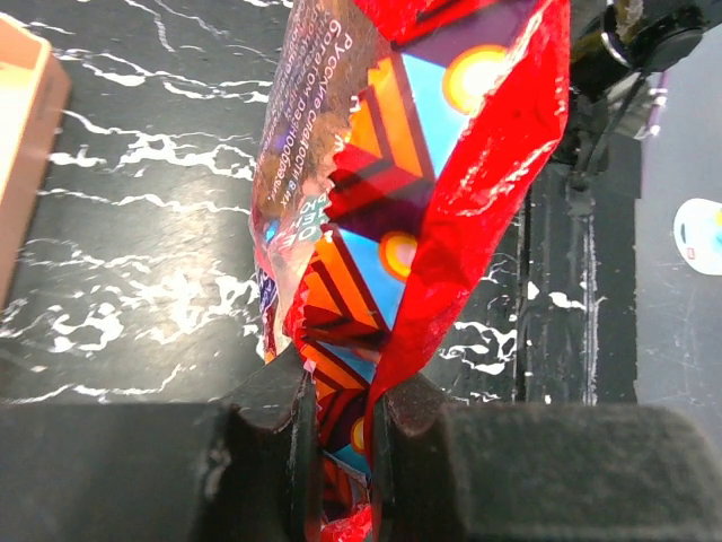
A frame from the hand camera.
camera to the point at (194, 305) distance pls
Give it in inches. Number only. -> 12.3
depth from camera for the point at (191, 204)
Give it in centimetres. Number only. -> 32.2
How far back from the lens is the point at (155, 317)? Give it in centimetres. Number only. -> 30.4
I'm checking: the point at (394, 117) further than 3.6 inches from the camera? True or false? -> False
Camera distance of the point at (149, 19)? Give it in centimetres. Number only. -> 33.5
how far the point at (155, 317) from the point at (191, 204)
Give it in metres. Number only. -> 0.085
